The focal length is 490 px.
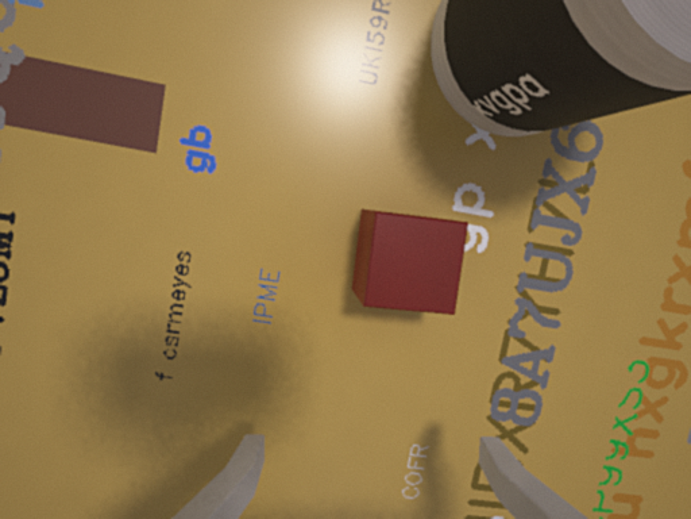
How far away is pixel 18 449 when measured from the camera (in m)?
0.175

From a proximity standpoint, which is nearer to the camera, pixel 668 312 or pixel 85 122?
pixel 85 122

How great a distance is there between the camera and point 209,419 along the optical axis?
0.596 feet

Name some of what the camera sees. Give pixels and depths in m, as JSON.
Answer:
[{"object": "cube", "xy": [409, 261], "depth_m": 0.152}]

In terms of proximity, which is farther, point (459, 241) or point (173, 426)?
point (173, 426)

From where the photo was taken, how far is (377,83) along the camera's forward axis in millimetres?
173

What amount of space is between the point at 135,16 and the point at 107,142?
42 mm

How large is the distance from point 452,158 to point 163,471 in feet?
0.519

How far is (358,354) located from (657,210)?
13.1 centimetres

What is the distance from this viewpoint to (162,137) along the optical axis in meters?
0.167

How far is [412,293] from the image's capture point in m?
0.153

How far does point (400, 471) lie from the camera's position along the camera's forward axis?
193 millimetres

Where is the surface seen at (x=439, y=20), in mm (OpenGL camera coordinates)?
(32, 81, -165)

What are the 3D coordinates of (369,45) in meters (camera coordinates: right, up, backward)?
(0.008, 0.075, -0.171)

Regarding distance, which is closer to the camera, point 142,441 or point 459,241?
point 459,241

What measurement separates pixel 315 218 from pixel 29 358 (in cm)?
11.2

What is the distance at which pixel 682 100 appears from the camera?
0.615ft

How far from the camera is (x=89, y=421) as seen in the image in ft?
0.579
